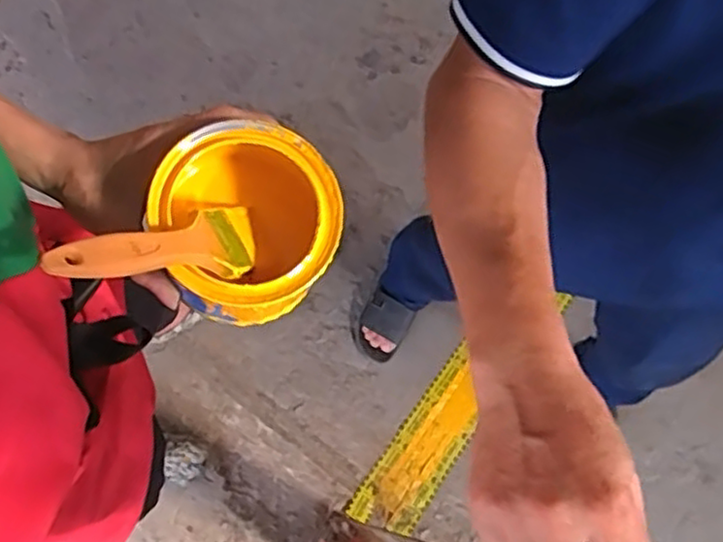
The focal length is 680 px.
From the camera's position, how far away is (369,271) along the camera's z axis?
158.2 centimetres

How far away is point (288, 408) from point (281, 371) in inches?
3.22

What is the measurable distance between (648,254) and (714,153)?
0.139 metres

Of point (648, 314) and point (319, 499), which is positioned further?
point (319, 499)

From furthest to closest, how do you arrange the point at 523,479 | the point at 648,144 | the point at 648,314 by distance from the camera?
the point at 648,314, the point at 648,144, the point at 523,479

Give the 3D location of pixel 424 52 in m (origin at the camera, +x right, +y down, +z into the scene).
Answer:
(0.147, -0.547, 1.794)

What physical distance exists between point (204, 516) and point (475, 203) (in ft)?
3.680

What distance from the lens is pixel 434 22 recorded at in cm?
182.4

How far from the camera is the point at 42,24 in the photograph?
1.600m

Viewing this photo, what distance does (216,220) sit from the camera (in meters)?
0.392

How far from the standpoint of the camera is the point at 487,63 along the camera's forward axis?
478mm

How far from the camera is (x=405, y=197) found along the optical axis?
165.8 centimetres

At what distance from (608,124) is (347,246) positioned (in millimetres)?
1032

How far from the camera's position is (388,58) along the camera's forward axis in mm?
1770

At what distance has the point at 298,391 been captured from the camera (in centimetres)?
147.3

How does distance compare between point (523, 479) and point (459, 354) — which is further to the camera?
point (459, 354)

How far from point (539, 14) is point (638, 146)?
0.186m

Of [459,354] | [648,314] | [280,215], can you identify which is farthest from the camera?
[459,354]

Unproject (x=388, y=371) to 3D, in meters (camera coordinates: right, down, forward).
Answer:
(0.055, 0.228, 1.544)

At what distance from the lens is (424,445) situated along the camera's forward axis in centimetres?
150.8

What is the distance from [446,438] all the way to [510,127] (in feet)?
3.742

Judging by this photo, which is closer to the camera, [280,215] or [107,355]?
[280,215]

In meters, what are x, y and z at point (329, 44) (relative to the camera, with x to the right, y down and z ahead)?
(-0.090, -0.573, 1.762)
